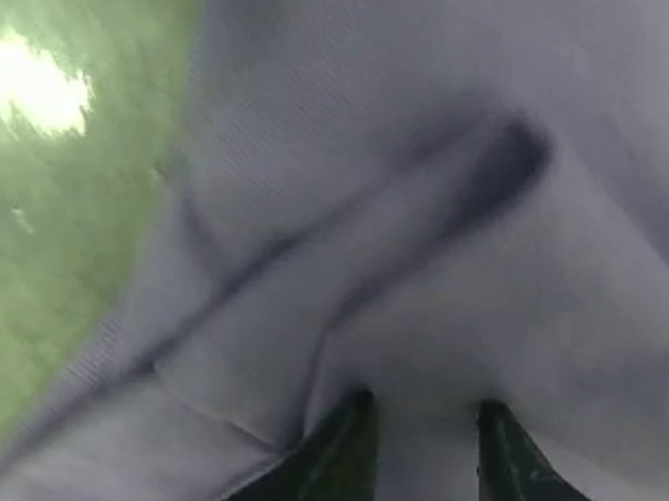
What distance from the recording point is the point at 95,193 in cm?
13.1

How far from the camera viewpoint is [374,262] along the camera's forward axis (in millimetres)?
139

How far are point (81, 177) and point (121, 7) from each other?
0.025m

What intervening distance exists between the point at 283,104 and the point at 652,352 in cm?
7.8

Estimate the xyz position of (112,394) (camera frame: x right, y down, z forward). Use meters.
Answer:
(-0.035, 0.024, 0.147)

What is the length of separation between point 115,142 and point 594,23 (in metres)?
0.070

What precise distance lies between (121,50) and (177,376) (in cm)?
5.2

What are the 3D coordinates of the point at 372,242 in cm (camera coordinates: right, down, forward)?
(0.6, -0.1, 13.7)

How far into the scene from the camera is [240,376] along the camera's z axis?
0.145 meters

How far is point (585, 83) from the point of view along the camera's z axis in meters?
0.129

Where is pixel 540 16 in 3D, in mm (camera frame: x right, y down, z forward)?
(29, -33, 123)

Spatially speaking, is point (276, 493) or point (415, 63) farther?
point (415, 63)

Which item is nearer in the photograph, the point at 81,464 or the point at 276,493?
the point at 276,493

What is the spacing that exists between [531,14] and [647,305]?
55mm

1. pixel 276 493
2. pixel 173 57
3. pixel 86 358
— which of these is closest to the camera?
pixel 276 493

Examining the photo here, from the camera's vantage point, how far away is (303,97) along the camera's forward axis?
0.126m

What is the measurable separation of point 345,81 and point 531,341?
0.055 meters

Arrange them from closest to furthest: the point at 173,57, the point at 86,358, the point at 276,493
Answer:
the point at 276,493, the point at 173,57, the point at 86,358

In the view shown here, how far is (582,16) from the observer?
0.124 m

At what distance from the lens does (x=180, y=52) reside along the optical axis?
0.123 meters

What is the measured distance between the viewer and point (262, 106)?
0.126m

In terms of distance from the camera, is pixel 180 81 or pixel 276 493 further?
pixel 180 81

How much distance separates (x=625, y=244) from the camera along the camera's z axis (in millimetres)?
140
